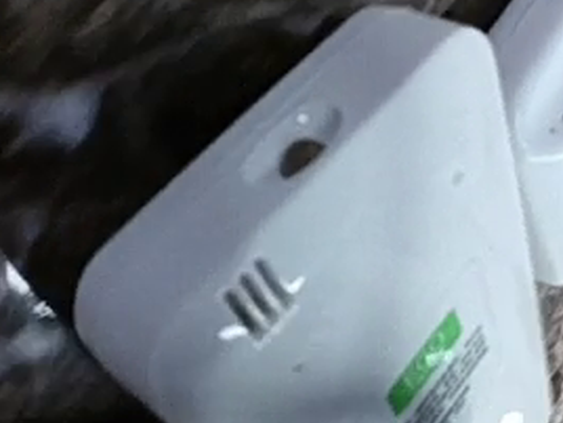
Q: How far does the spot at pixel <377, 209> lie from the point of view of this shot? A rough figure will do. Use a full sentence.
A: In camera coordinates, the spot at pixel <377, 209> has a depth of 3 inches.
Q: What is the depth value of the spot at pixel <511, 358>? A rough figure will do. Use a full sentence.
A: Seen from the camera, the spot at pixel <511, 358> lies at a depth of 4 inches.
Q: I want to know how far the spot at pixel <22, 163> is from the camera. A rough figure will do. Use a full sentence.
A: Seen from the camera, the spot at pixel <22, 163> lies at a depth of 3 inches.
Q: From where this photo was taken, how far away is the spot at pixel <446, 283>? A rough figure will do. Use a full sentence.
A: The spot at pixel <446, 283> appears at a camera distance of 3 inches.
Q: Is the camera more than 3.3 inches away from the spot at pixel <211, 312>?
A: no
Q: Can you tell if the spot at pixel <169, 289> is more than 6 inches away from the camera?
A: no
